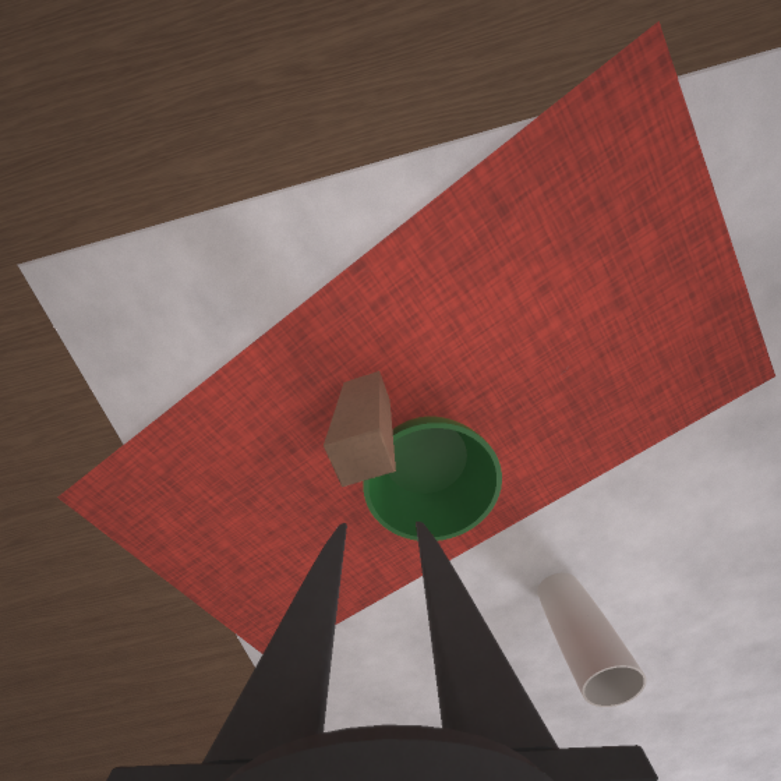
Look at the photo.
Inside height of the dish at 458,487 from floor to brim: 3 centimeters
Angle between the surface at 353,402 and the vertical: 0°
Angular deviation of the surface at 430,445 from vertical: 90°
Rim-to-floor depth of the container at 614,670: 7 centimeters
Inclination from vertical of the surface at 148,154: 90°
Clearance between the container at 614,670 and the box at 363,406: 21 centimeters
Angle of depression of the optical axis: 71°
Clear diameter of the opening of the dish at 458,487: 8 centimeters
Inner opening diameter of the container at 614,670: 4 centimeters
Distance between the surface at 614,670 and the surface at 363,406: 28 centimeters
